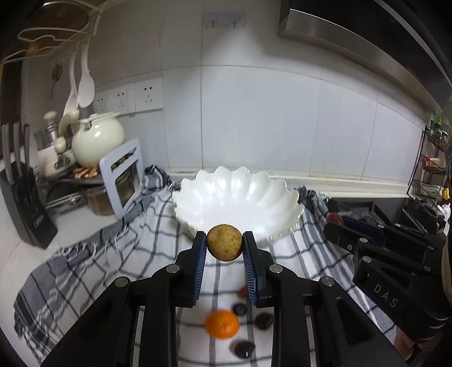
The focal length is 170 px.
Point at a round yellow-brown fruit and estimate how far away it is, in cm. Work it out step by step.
Pixel: (223, 237)
Endpoints: (224, 224), (224, 261)
Size in the image = 261 - 224 = 37 px
Actual size ≈ 2.6 cm
Depth = focal length * actual size / size in the image = 170 * 2.6 / 37 = 11.9 cm
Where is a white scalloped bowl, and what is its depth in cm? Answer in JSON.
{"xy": [256, 203], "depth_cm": 45.2}
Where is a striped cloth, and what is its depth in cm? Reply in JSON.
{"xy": [148, 238], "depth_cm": 33.5}
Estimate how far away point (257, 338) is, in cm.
17.3
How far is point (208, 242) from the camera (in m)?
0.11
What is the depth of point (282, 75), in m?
0.37
